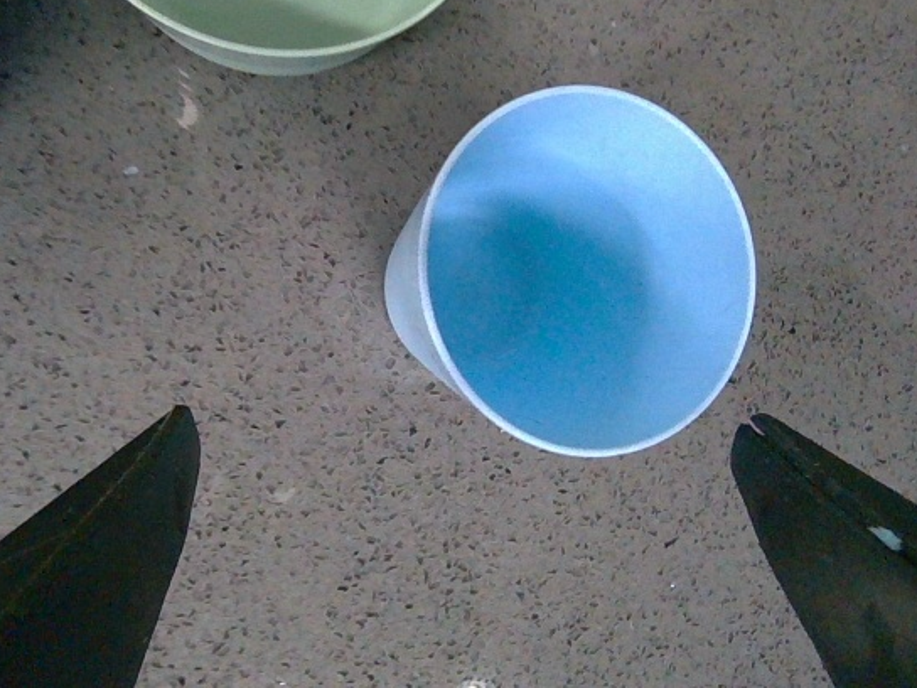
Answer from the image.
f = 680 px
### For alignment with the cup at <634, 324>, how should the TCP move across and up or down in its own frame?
5.0 cm right, 2.3 cm down

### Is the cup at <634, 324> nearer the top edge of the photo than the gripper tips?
yes

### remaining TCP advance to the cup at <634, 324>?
6.6 cm

